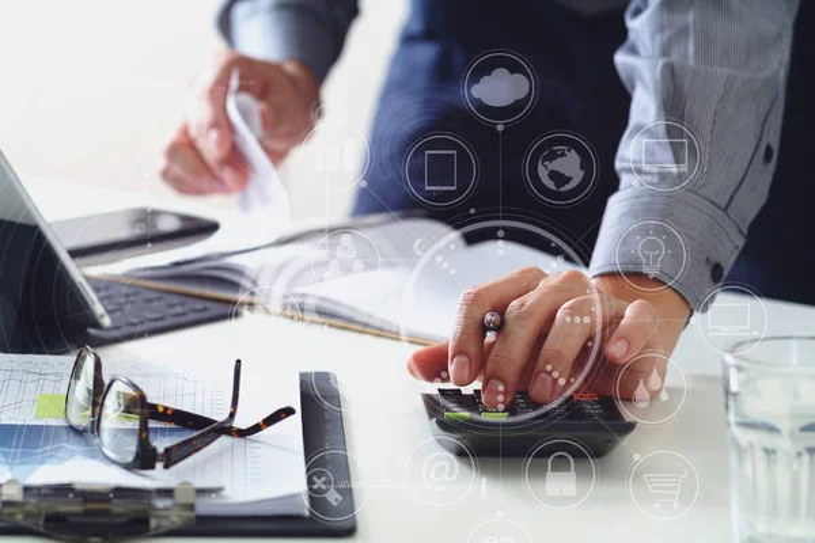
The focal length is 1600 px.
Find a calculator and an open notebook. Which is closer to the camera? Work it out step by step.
Calculator: pixel (526, 424), depth ≈ 105.8 cm
Open notebook: pixel (356, 276), depth ≈ 123.1 cm
Comparison: 105.8 < 123.1
Closer: calculator
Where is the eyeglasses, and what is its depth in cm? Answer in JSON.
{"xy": [136, 412], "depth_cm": 102.6}
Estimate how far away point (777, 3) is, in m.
1.356
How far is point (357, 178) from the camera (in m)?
1.215
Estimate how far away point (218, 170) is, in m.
1.386
